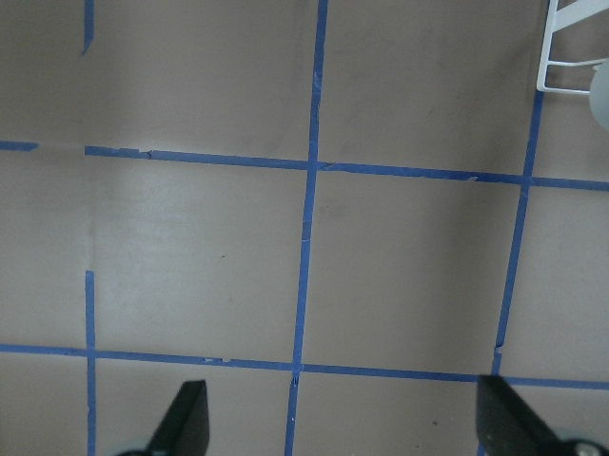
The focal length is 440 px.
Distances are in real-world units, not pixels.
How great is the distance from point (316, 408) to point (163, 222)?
288mm

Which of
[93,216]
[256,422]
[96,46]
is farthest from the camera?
[256,422]

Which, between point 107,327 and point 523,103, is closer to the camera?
point 523,103

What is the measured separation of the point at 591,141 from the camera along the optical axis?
1.578 ft

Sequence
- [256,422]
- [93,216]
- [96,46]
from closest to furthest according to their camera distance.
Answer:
[96,46]
[93,216]
[256,422]

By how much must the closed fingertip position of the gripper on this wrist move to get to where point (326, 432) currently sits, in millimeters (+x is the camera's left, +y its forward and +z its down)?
(-13, 386, 195)

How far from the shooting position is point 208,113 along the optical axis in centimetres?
47.8

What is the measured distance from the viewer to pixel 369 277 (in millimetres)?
510

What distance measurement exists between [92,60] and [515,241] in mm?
504

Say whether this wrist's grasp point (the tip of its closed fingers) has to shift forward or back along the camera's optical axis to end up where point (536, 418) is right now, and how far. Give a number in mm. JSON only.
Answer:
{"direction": "back", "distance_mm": 44}

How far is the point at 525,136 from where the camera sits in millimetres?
481

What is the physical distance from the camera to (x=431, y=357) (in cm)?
52.8

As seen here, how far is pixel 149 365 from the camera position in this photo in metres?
0.531

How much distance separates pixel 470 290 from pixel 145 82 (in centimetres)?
43.0

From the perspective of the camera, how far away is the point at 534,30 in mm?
461

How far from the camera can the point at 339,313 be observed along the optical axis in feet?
1.700

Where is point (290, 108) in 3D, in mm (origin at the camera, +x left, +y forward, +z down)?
(17, 477, -129)

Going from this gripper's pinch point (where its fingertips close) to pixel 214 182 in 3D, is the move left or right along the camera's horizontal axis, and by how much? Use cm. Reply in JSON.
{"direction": "left", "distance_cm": 11.4}

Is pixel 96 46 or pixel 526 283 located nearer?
pixel 96 46

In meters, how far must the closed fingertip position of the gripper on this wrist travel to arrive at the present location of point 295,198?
0.347

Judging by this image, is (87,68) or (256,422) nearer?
(87,68)

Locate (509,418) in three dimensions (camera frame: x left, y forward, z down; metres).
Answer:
(-0.055, 0.120, 0.052)

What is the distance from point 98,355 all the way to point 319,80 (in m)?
0.411

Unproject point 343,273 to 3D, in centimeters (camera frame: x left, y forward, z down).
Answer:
(-4.2, 51.0, 5.2)

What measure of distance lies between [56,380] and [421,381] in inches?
17.38

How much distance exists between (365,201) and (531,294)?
223 millimetres

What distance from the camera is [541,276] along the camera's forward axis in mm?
509
